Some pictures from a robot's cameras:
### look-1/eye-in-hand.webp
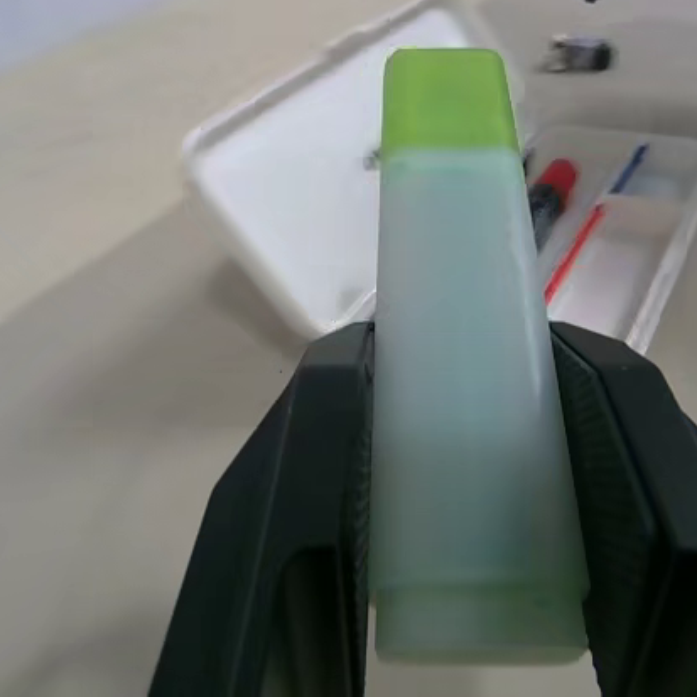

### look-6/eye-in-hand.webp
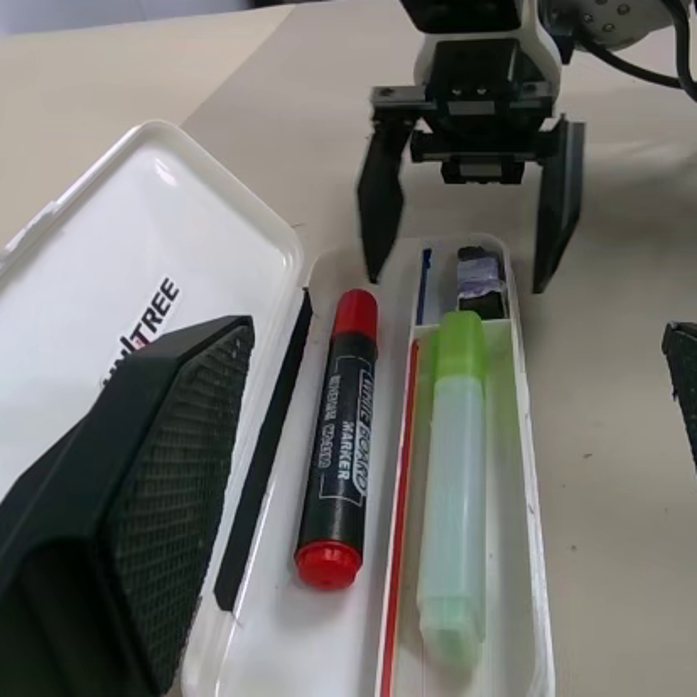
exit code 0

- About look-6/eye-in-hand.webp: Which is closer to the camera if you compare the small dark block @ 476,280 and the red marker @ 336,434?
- Between the small dark block @ 476,280 and the red marker @ 336,434, the lens is nearest to the red marker.
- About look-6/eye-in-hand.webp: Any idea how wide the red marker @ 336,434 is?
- Edge to edge, the red marker @ 336,434 spans 0.7 inches.
